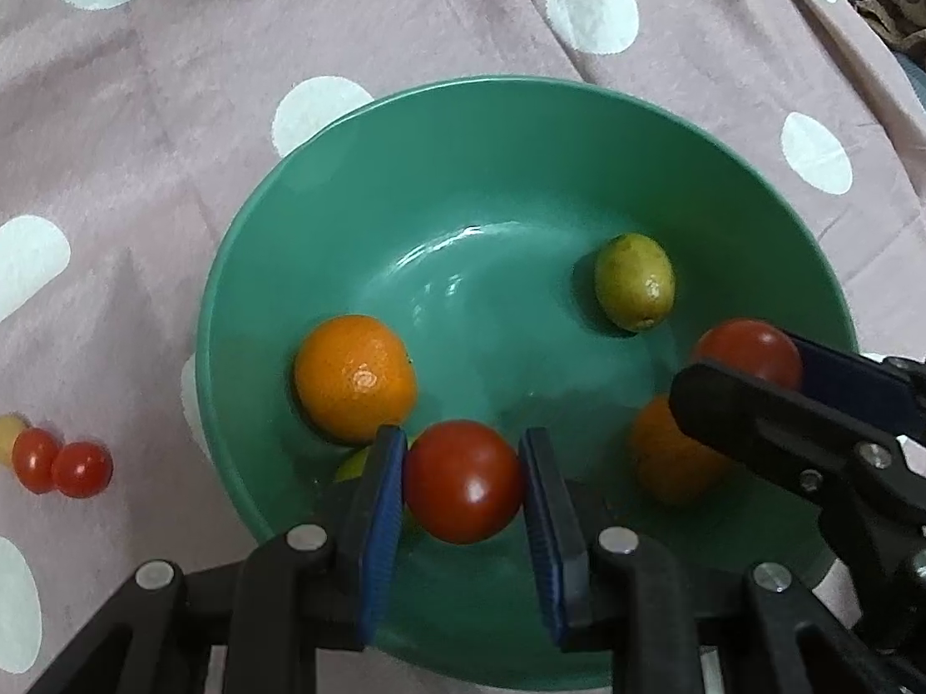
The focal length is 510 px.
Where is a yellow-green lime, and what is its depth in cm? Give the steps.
Position in the image: (635, 280)
Opposite edges: (618, 236), (651, 329)
Apparent span = √((651 - 618)² + (329 - 236)²) = 99 px
Real span ≈ 4.1 cm
Distance from the camera = focal length × real span / apparent span = 510 × 4.1 / 99 = 21.1 cm
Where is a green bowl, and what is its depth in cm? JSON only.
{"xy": [302, 237], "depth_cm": 17.3}
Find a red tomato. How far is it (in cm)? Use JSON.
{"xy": [464, 480], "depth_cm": 10.4}
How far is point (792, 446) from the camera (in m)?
0.08
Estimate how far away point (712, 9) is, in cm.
29.6
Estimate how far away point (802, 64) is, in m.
0.31
